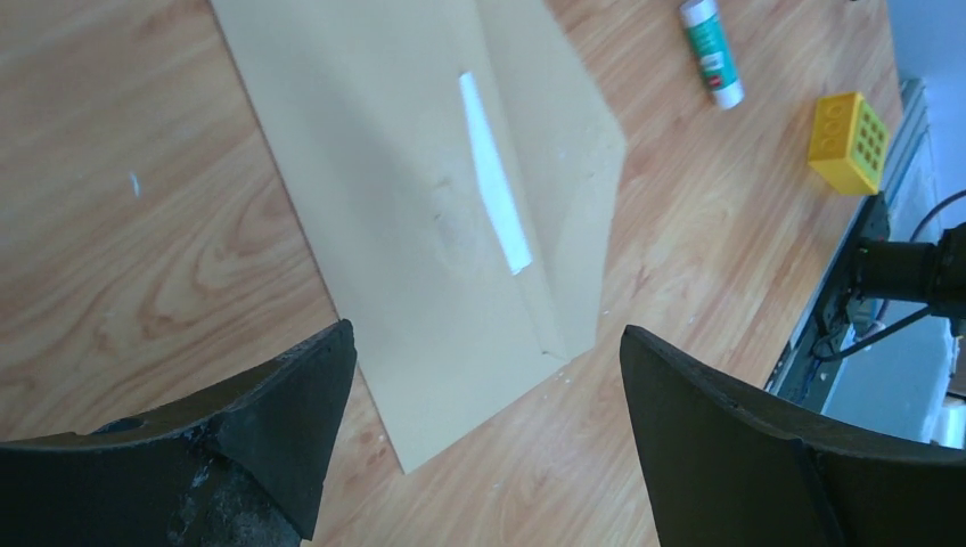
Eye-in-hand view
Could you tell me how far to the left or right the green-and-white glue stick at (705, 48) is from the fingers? Right by 14.1 centimetres
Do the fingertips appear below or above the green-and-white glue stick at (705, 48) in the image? Below
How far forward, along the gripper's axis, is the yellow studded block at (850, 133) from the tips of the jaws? Approximately 28.9 centimetres
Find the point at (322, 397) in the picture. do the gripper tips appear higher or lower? Higher
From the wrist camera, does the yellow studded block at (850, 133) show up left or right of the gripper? Right
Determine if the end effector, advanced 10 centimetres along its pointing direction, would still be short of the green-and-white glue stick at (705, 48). Yep
